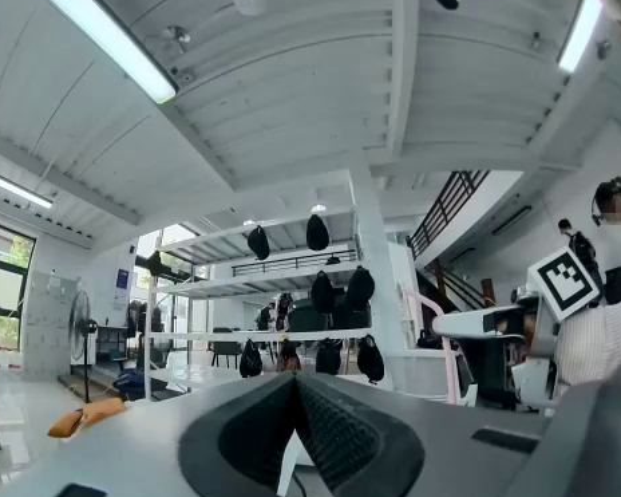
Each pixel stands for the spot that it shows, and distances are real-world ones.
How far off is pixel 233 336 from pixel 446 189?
5.57m

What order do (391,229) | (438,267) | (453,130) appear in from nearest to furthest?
(453,130)
(438,267)
(391,229)

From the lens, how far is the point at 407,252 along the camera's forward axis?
12.727 feet

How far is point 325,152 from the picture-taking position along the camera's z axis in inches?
89.18

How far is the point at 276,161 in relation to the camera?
90.82 inches

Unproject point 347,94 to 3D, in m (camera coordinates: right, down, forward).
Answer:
(0.352, -1.389, 1.632)

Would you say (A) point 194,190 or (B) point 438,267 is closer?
(A) point 194,190

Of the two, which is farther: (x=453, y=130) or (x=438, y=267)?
(x=438, y=267)

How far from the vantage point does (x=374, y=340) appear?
1.09 m

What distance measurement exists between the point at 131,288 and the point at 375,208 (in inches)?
219.05

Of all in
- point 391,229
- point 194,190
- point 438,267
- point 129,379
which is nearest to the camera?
point 129,379

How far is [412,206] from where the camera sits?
17.345ft

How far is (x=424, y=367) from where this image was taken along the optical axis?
982mm

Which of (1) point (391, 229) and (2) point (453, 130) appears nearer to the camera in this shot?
(2) point (453, 130)

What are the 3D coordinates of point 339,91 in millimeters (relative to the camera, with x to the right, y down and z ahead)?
(278, -1394, 1604)

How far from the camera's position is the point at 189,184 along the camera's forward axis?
2.35 metres

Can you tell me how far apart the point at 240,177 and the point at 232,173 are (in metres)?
0.12

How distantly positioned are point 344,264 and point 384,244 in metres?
0.64

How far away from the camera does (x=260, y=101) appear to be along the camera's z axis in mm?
1596

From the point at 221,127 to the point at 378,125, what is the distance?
157.0 cm

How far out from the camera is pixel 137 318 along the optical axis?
12.091 ft

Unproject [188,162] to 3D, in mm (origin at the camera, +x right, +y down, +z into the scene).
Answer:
(-1374, -1029, 2030)

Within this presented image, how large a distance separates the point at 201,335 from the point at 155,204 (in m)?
2.35
